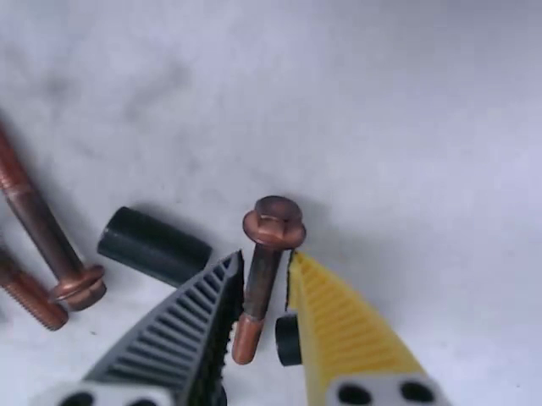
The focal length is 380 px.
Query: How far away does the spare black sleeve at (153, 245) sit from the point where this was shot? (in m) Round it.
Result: That's 0.13 m.
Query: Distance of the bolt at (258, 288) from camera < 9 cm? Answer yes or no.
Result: No.
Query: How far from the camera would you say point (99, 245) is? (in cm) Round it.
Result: Somewhere near 13 cm.
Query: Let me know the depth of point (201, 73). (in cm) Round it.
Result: It's roughly 12 cm from the lens.
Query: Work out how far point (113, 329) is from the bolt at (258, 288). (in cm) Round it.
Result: Just about 8 cm.
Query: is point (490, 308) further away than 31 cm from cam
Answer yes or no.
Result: No.
